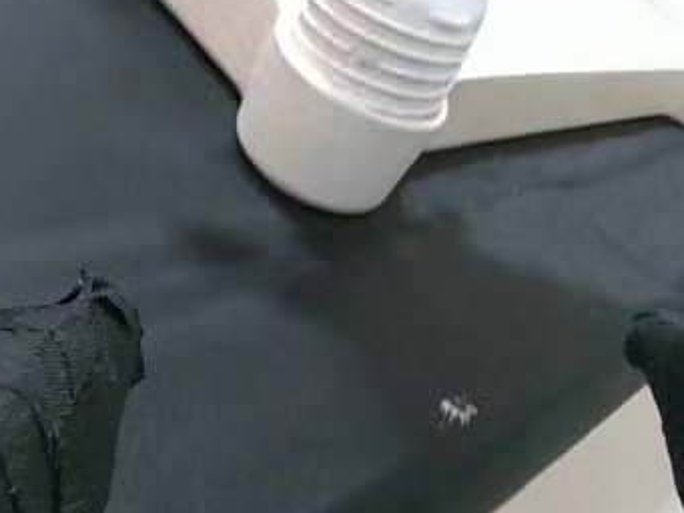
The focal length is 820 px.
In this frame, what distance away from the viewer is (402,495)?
17.8cm

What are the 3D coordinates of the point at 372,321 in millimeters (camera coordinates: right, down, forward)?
(8, 17, 213)

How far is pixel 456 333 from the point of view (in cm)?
22.5

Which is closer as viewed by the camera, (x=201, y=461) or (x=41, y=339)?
(x=41, y=339)

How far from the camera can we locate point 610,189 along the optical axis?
34.5 centimetres

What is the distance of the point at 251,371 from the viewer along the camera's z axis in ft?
0.600

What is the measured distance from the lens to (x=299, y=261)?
217mm

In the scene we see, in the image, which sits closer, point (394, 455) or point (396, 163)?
point (394, 455)

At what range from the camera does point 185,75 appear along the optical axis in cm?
25.8

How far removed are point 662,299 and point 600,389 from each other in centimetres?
7.0

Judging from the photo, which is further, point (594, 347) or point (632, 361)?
point (594, 347)

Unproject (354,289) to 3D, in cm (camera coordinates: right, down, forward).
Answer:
(0.3, 0.9, 21.9)

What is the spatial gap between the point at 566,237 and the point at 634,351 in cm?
19.4

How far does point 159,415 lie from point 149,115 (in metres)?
0.103

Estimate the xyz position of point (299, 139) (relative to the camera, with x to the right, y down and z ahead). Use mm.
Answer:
(-12, -33, 224)

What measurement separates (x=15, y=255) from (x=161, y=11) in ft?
0.442

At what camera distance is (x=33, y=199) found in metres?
0.190

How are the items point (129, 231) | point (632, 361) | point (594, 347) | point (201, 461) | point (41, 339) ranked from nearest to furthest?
point (41, 339)
point (632, 361)
point (201, 461)
point (129, 231)
point (594, 347)

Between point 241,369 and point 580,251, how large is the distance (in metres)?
0.157

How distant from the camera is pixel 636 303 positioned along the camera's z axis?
0.926 feet

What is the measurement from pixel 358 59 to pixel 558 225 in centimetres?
12.7

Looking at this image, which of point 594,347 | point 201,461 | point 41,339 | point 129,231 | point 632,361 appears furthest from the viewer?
point 594,347

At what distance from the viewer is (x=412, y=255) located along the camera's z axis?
243mm
